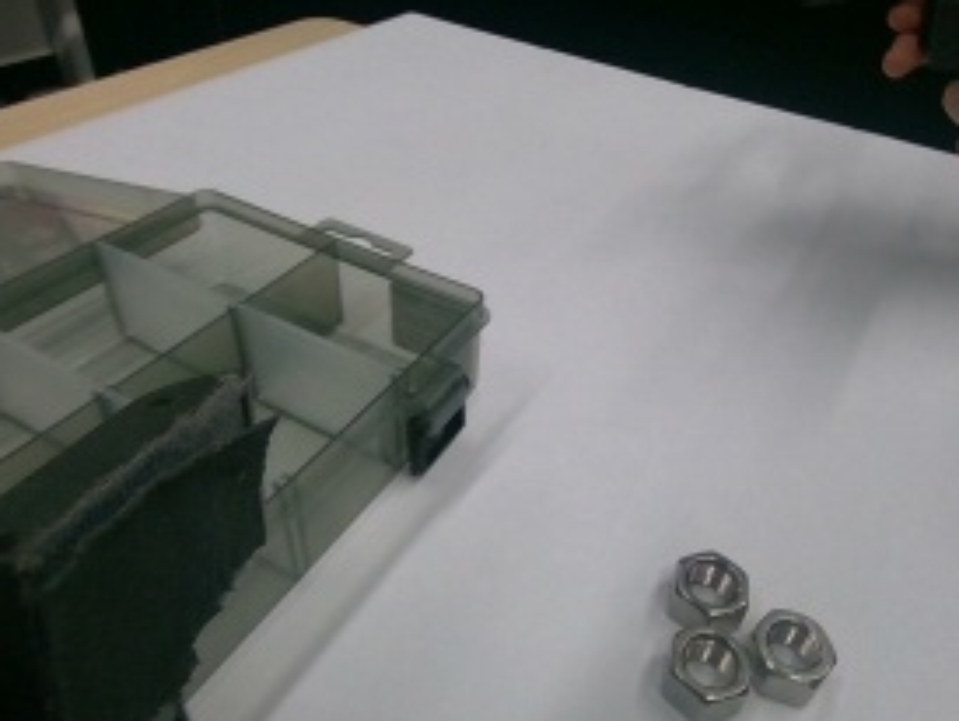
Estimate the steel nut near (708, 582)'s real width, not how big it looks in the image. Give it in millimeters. ~22 millimeters.
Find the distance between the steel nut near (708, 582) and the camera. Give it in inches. ~8.8 inches.
